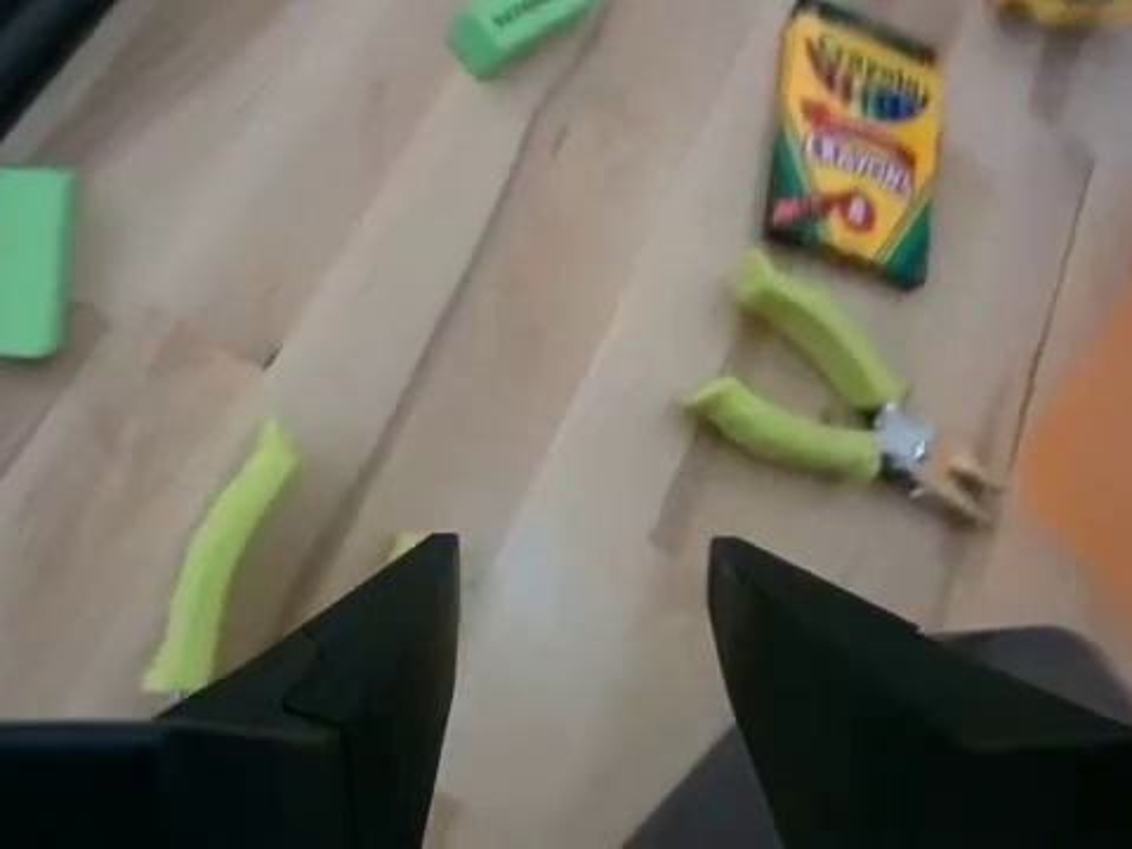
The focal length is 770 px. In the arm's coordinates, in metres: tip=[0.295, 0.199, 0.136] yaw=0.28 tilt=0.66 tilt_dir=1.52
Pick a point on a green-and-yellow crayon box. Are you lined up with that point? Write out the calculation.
Green-and-yellow crayon box: at (857, 86)
Going straight down, the gripper lands at: (449, 606)
Offset right in the picture ≈ 0.155 m
Offset up in the picture ≈ 0.200 m
Picture right, in the arm's axes = (cos(yaw), sin(yaw)) = (cos(0.28), sin(0.28)) = (0.961, 0.276)
Picture up, in the arm's axes = (-sin(yaw), cos(yaw)) = (-0.276, 0.961)
Move = offset right × picture right + offset up × picture up = 0.155 × (0.961, 0.276) + 0.200 × (-0.276, 0.961) = (0.094, 0.235) m
Goal = tip + move = (0.295, 0.199) + (0.094, 0.235) = (0.389, 0.434) m
Length of the move = √(0.094² + 0.235²) = 0.253 m
Lined up (within 0.02 m)? 0.253 ≥ 0.02, so no
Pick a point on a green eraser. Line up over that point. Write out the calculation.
Green eraser: at (24, 220)
Going straight down, the gripper lands at: (449, 606)
Offset right in the picture ≈ -0.122 m
Offset up in the picture ≈ 0.100 m
Picture right, in the arm's axes = (cos(yaw), sin(yaw)) = (cos(0.28), sin(0.28)) = (0.961, 0.276)
Picture up, in the arm's axes = (-sin(yaw), cos(yaw)) = (-0.276, 0.961)
Move = offset right × picture right + offset up × picture up = -0.122 × (0.961, 0.276) + 0.100 × (-0.276, 0.961) = (-0.145, 0.062) m
Goal = tip + move = (0.295, 0.199) + (-0.145, 0.062) = (0.150, 0.261) m
Length of the move = √((-0.145)² + 0.062²) = 0.158 m
Lined up to begin with (within 0.02 m)? 0.158 ≥ 0.02, so no
